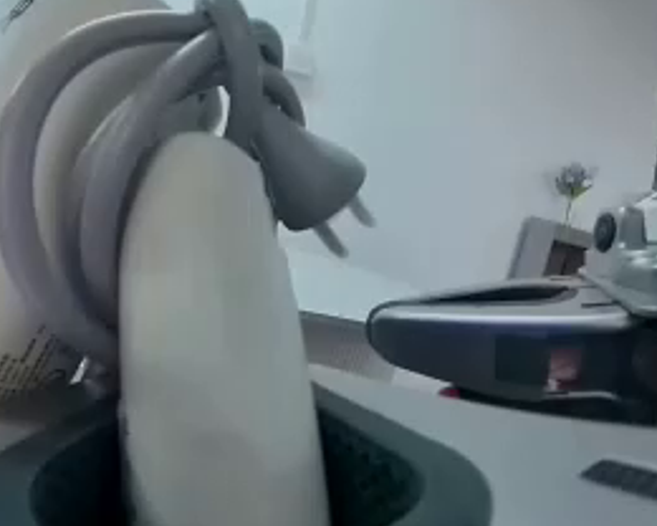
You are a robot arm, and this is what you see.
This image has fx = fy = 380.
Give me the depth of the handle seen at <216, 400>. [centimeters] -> Around 6.5 centimeters
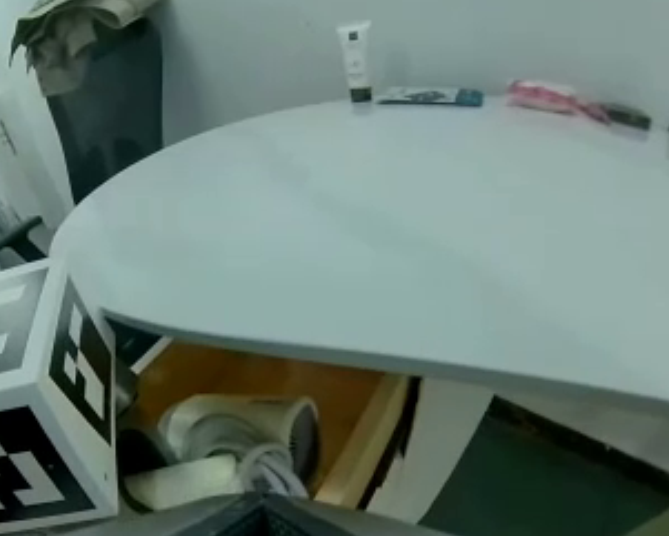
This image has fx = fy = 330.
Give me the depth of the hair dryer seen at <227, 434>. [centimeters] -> Around 18.0 centimeters
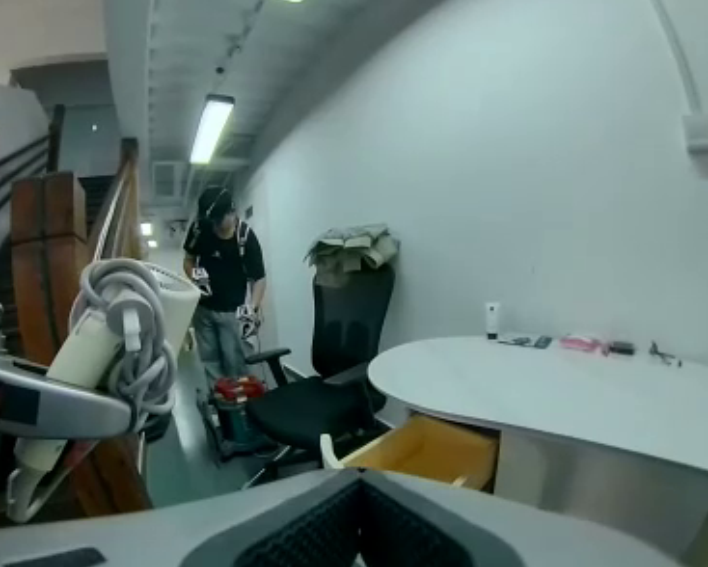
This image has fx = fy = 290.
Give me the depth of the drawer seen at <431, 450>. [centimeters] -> Around 63.2 centimeters
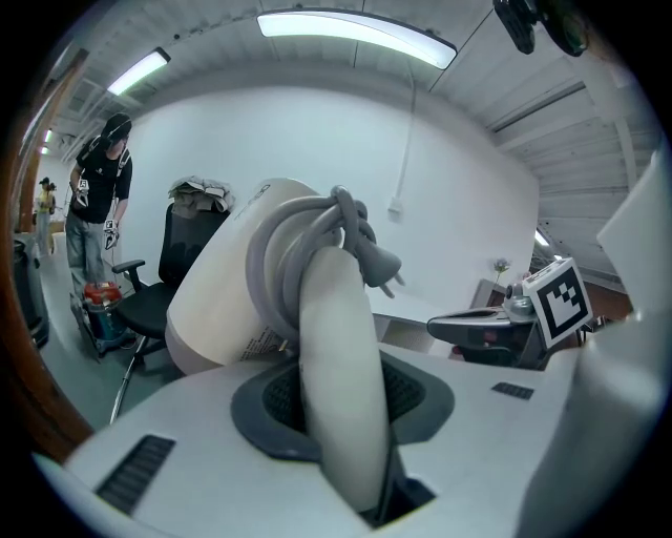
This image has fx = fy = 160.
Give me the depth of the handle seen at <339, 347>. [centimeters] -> Around 6.4 centimeters
